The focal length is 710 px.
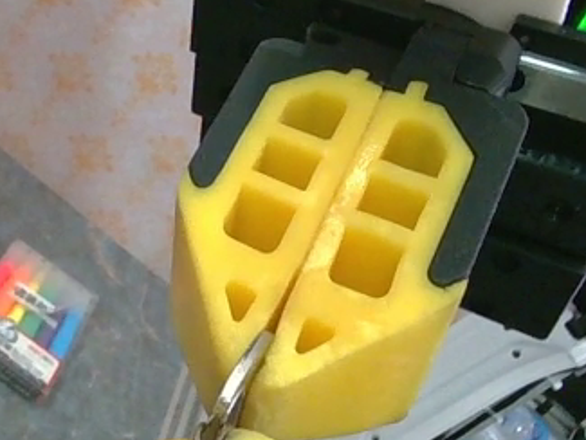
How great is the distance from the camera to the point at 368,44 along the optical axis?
0.145 meters

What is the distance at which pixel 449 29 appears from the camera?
5.67 inches

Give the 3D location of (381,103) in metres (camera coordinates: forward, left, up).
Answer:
(0.131, -0.016, 0.021)

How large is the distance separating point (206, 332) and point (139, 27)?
675 millimetres

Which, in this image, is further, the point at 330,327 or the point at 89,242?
the point at 89,242

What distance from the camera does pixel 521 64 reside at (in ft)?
0.498

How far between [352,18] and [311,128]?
0.030 meters

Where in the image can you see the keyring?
(238, 392)

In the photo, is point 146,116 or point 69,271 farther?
point 146,116

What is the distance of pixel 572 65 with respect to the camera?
153 millimetres

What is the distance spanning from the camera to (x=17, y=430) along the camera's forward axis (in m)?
0.515

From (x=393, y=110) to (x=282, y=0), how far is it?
0.041m

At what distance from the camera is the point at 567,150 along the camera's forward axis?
16.0 cm

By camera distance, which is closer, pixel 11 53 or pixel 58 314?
pixel 58 314

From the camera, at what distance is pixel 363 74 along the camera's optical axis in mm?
135

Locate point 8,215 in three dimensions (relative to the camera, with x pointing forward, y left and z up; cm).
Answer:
(67.1, 28.0, 0.4)

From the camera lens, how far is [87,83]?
76.0cm

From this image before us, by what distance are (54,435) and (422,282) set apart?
0.498m
